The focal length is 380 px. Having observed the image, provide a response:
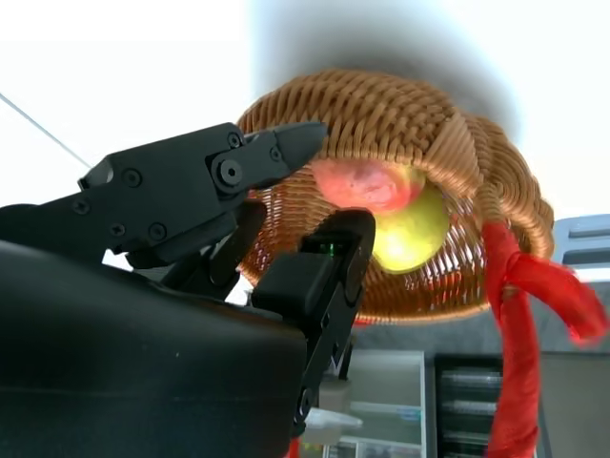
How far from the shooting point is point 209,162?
0.283ft

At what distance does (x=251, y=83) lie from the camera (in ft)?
0.751

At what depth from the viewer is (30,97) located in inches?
10.43

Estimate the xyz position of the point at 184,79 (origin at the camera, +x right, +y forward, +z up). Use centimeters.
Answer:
(-7.7, 23.4, 9.5)

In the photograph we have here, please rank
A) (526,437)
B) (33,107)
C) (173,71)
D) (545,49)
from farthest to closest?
(33,107) → (173,71) → (545,49) → (526,437)

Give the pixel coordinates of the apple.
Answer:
[410,224]

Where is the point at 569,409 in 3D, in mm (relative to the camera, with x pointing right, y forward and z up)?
(1357, 1924, -922)

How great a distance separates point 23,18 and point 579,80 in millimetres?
311

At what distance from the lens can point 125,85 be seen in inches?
9.61

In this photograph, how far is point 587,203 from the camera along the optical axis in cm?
27.0

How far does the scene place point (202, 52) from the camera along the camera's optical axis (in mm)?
216

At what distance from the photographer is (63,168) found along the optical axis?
1.090ft

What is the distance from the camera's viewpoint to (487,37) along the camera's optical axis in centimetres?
18.5

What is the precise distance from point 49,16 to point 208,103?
97 millimetres

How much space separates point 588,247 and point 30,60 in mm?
438

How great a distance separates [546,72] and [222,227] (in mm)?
196

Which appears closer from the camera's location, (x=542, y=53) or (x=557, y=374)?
(x=542, y=53)

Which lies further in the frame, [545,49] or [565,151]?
[565,151]
